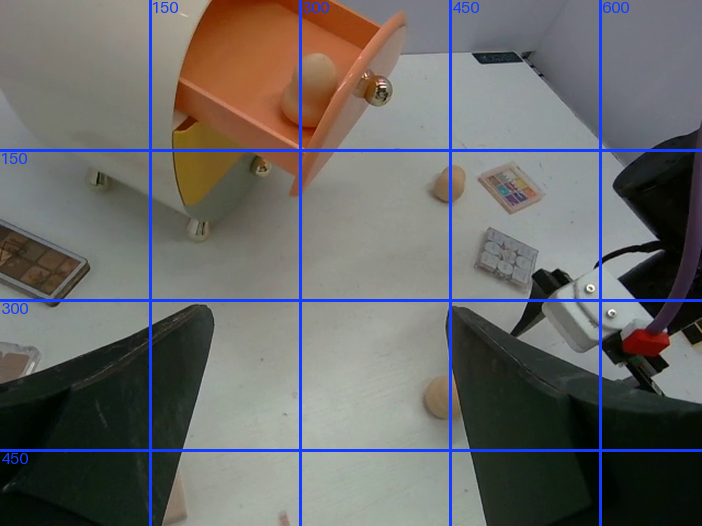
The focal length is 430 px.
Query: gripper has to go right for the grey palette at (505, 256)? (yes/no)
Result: yes
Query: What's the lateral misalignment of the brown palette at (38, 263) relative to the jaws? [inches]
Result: left by 11.1
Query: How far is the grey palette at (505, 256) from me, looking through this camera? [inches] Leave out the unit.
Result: 20.9
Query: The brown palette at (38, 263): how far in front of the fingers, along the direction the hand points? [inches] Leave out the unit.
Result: 6.8
